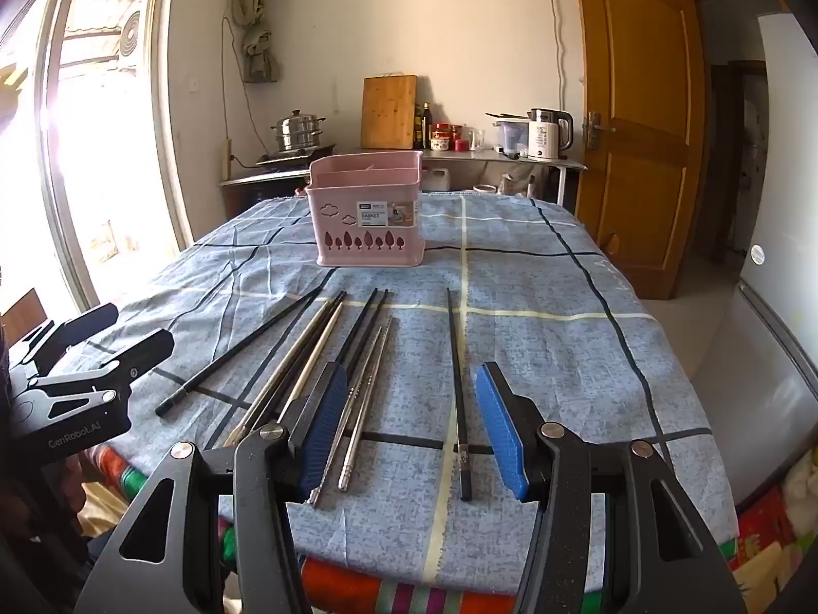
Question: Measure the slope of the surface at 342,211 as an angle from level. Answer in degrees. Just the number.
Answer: 87

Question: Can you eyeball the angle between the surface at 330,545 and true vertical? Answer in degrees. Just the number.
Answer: 90

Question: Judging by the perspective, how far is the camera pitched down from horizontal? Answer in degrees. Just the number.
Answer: 34

